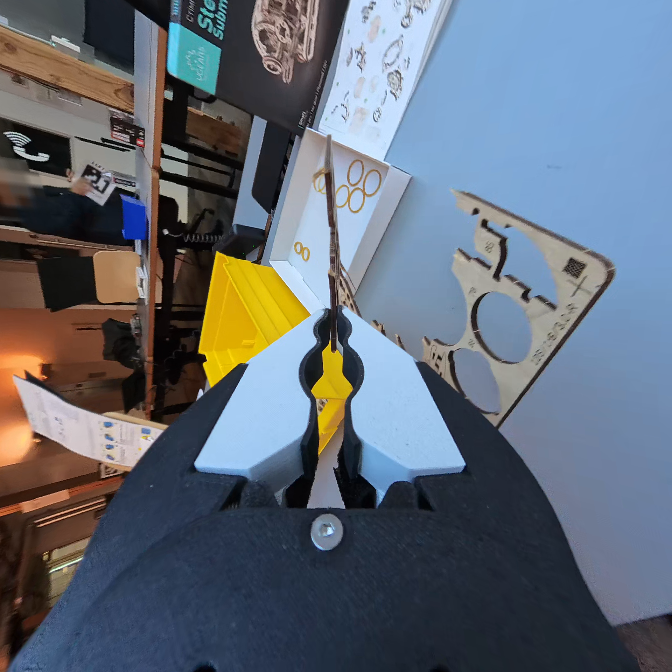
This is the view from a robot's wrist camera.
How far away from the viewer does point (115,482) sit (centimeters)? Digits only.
416.6

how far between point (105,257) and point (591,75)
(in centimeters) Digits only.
213.4

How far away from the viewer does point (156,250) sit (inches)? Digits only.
61.8

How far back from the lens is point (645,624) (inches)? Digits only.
24.2

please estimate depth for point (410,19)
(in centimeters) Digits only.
25.9

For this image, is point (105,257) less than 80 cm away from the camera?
No.

